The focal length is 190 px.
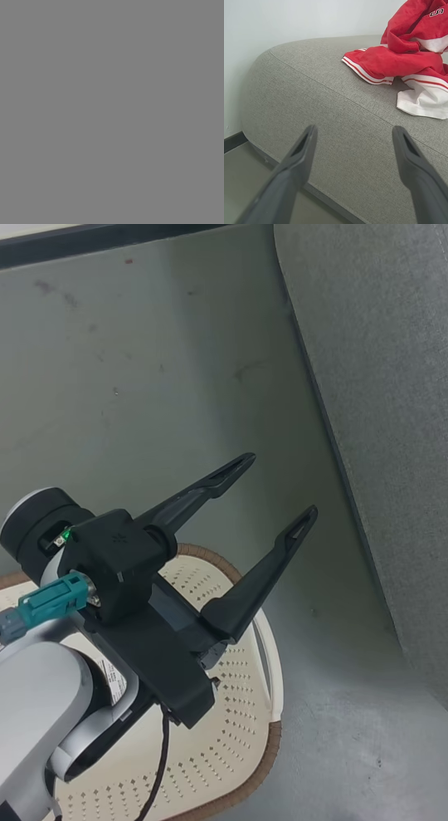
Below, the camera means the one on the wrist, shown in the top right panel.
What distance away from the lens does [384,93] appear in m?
0.36

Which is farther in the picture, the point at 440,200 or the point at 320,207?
the point at 320,207

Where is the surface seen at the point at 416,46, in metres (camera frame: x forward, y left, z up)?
(0.334, -0.147, 0.119)

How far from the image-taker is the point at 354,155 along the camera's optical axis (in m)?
0.34

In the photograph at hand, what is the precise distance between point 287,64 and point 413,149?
0.35 m

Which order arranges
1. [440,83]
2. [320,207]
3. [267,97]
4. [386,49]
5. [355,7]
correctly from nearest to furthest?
[440,83], [386,49], [267,97], [320,207], [355,7]

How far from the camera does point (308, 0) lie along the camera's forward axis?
525 millimetres

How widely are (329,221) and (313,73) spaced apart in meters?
0.38

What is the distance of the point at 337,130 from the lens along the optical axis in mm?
344

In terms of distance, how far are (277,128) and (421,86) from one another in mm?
301

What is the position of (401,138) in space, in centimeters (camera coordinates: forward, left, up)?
(9.8, -3.6, -1.4)

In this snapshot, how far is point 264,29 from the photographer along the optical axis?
1.527 feet

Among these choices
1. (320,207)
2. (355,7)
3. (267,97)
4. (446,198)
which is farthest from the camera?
(355,7)

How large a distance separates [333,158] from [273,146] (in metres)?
0.16

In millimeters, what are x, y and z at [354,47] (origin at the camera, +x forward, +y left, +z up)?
(523, -54, 178)

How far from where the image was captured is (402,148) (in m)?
0.09

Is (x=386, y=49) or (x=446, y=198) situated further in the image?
(x=386, y=49)

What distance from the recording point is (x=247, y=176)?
52.4cm

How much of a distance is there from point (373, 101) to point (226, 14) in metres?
0.33

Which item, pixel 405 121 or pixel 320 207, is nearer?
pixel 405 121

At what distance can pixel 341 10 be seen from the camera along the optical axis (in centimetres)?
66.6

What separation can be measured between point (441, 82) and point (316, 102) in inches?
8.82

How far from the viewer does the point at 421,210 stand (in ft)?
0.23
